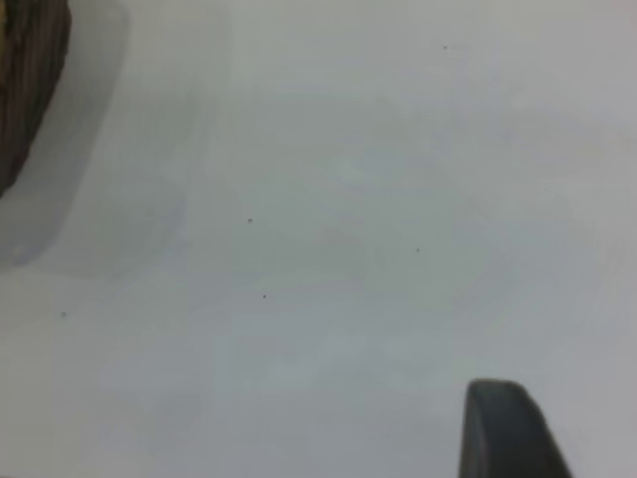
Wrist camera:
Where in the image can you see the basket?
(40, 45)

